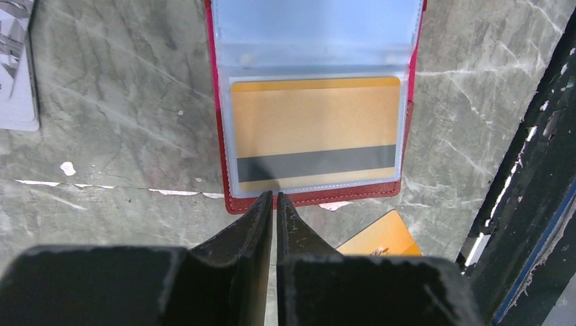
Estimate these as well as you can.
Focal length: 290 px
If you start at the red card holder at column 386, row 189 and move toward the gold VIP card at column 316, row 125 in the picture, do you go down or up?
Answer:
Up.
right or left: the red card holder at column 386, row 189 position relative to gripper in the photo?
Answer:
Right.
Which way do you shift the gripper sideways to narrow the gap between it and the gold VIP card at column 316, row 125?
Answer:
Right.
